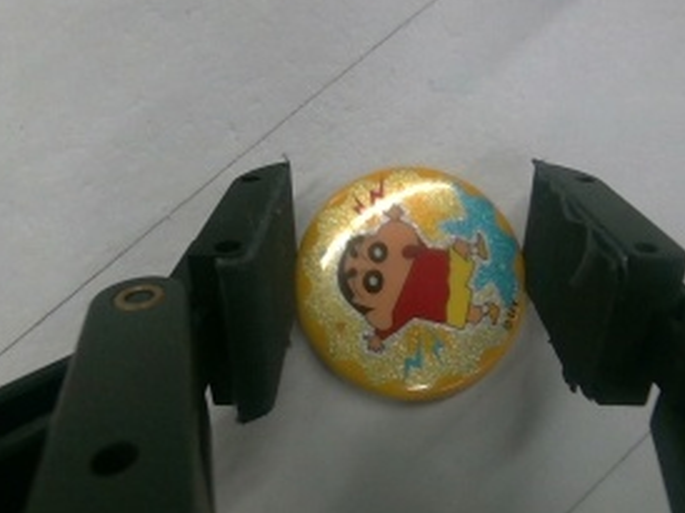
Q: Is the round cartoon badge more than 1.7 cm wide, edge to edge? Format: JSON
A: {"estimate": true}
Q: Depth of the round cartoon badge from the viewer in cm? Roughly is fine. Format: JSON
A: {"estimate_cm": 9}
